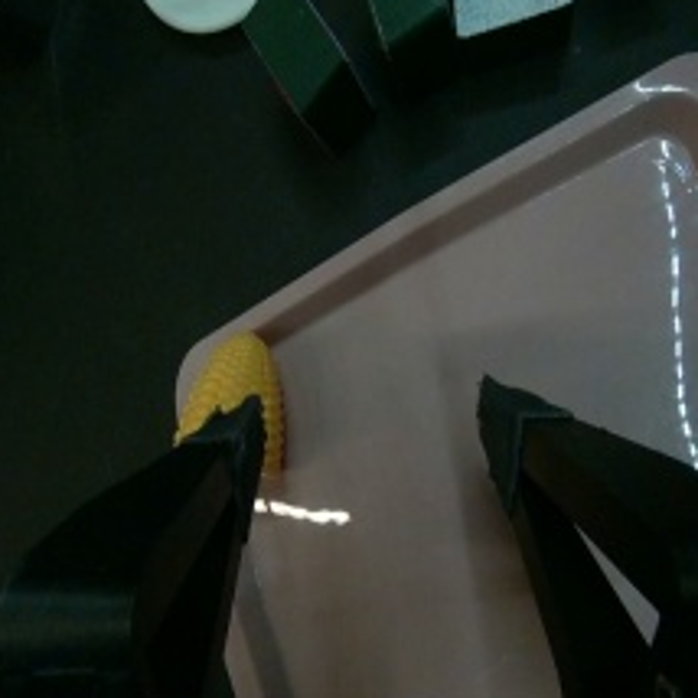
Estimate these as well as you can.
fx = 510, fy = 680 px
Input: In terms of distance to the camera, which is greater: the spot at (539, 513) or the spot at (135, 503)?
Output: the spot at (539, 513)
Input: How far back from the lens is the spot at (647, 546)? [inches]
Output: approximately 3.0 inches
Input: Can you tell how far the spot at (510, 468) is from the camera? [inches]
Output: approximately 5.0 inches
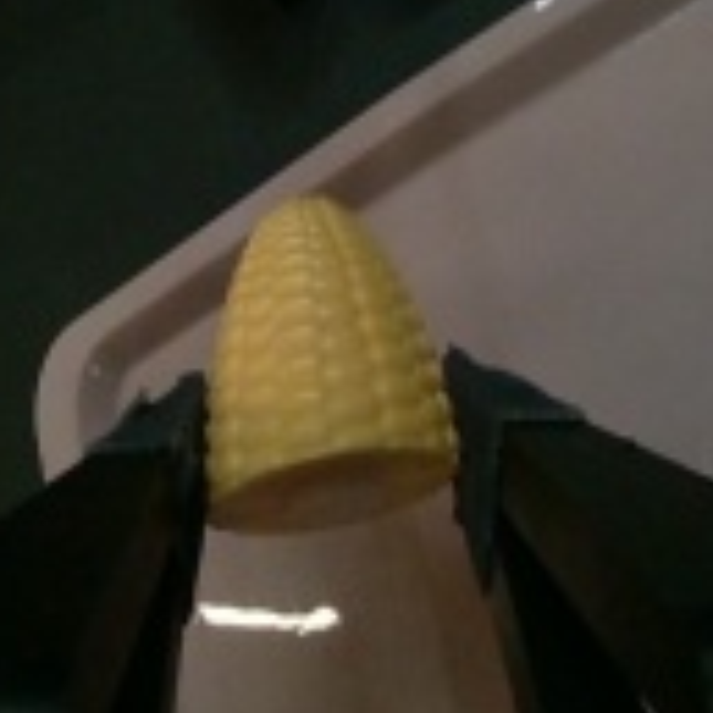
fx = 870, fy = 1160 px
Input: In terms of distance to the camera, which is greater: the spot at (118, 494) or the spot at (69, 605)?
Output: the spot at (118, 494)
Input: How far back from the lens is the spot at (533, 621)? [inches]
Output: approximately 4.7 inches
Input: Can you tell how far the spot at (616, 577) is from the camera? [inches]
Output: approximately 3.5 inches
